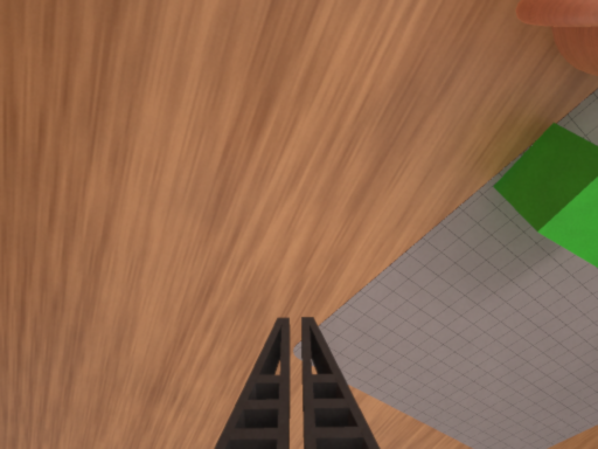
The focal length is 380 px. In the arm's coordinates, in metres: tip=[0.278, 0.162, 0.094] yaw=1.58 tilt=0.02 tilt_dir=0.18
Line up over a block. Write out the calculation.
Block: at (557, 190)
Spot straight below the gripper: (293, 177)
Error right in the picture: about 0.138 m
Error up in the picture: about 0.012 m, after correcting for the viewing angle (in raw pixels, the point is below the landing spot)
Picture right, in the arm's axes = (cos(yaw), sin(yaw)) = (cos(1.58), sin(1.58)) = (-0.009, 1.000)
Picture up, in the arm's axes = (-sin(yaw), cos(yaw)) = (-1.000, -0.009)
Move = error right * picture right + error up * picture up = 0.138 * (-0.009, 1.000) + 0.012 * (-1.000, -0.009) = (-0.013, 0.138) m
Target = tip + move = (0.278, 0.162) + (-0.013, 0.138) = (0.265, 0.300) m
Distance to move = sqrt((-0.013)^2 + 0.138^2) = 0.139 m
Lined up to begin with (within 0.02 m)? 0.139 >= 0.02, so no
